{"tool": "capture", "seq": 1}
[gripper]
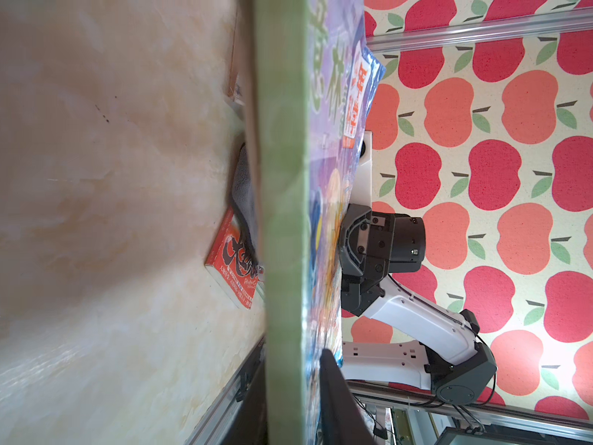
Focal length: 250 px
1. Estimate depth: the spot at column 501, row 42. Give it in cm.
About 67.8 cm.
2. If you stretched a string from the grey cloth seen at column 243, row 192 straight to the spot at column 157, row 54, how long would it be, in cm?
My estimate is 19.2 cm.
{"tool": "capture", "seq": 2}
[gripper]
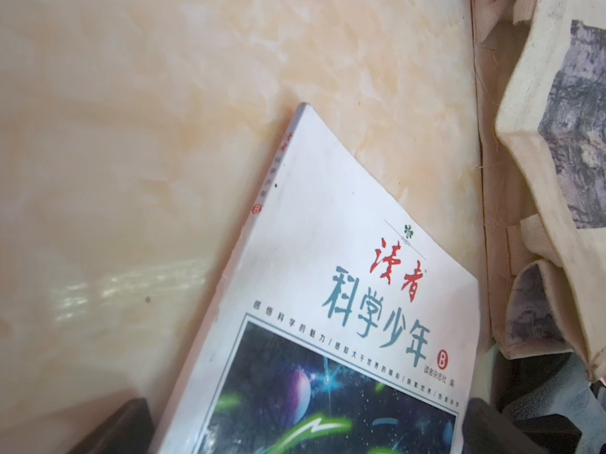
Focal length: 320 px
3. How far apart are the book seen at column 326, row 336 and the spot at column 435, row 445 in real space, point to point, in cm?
The distance is about 11.3 cm.
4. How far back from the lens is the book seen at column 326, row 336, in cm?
I'd say 14.2 cm.
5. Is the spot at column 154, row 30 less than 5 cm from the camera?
no
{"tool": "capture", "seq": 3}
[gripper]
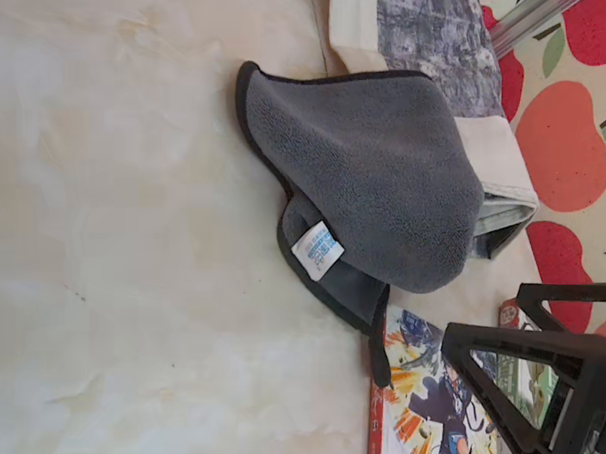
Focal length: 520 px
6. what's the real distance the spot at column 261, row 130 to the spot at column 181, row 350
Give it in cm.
Straight line: 15.7 cm.
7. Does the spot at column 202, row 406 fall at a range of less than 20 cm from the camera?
no
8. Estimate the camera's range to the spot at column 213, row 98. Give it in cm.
That's 41.0 cm.
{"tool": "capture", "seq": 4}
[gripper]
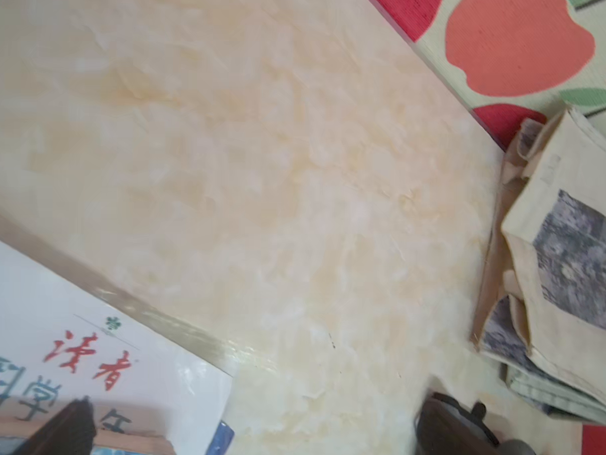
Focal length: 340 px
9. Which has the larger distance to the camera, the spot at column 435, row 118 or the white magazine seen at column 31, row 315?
The spot at column 435, row 118.
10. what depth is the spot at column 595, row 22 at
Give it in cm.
43.4 cm, roughly.
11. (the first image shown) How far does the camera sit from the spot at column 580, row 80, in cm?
Its depth is about 64.1 cm.
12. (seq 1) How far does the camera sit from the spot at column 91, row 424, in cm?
It's 20.2 cm away.
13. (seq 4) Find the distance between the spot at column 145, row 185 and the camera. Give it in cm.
The camera is 23.0 cm from the spot at column 145, row 185.
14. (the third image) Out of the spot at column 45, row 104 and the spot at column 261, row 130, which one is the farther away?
The spot at column 261, row 130 lies farther out.
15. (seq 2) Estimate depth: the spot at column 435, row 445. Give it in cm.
Its depth is about 19.0 cm.
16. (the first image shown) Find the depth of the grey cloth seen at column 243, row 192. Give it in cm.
It's 39.6 cm away.
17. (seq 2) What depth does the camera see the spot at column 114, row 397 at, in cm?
Approximately 9.4 cm.
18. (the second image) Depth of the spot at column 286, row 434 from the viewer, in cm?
Its depth is about 12.5 cm.
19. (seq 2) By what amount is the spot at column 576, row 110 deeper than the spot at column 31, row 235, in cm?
Just about 20.4 cm.
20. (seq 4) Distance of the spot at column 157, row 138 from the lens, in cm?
Somewhere near 23.8 cm.
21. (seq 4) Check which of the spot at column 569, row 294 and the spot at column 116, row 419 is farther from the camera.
Probably the spot at column 569, row 294.
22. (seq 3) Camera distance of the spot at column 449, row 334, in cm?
24.4 cm from the camera.
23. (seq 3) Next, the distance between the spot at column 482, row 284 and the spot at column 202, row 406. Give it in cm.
About 36.6 cm.
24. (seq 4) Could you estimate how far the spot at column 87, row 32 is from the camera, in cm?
I'd say 21.3 cm.
